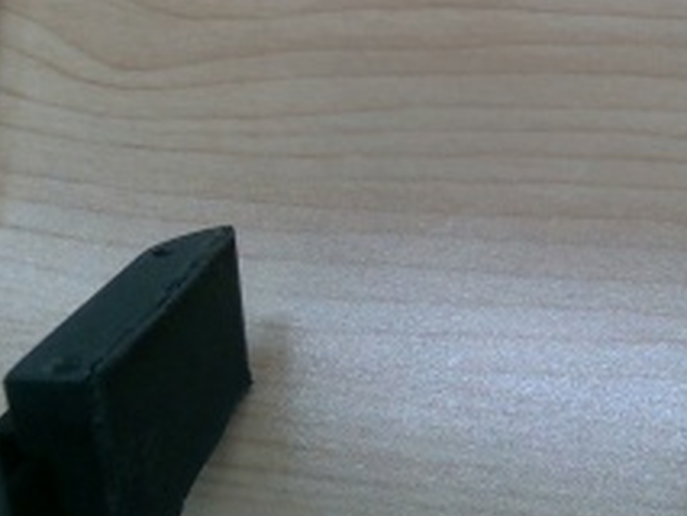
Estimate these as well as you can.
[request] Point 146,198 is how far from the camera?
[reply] It's 12.4cm away.
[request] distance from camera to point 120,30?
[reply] 14.2cm, roughly.
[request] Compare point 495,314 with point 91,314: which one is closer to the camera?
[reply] The closer one is point 91,314.
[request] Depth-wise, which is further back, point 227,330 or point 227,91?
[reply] Point 227,91 is further.
